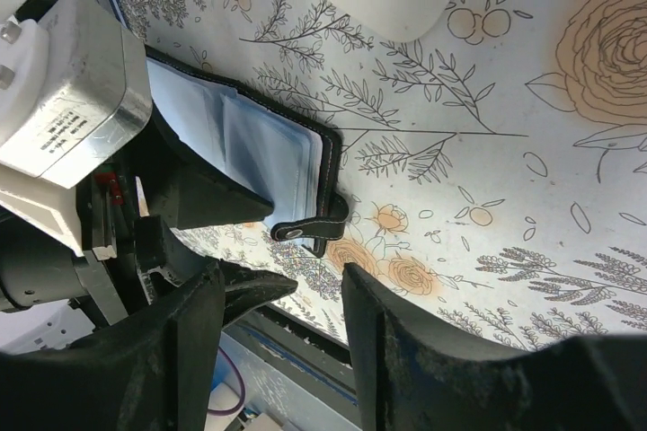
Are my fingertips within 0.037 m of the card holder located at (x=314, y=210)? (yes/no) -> No
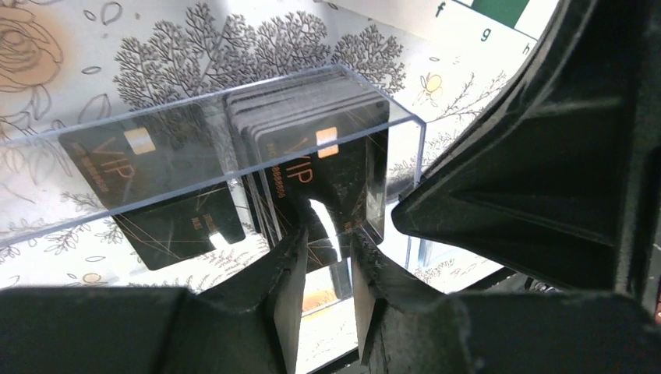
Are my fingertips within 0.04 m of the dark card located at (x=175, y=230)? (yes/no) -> No
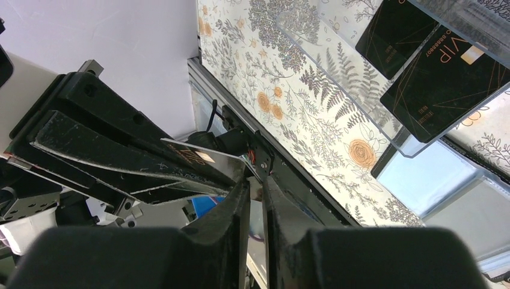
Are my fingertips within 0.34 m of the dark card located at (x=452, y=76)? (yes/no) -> Yes
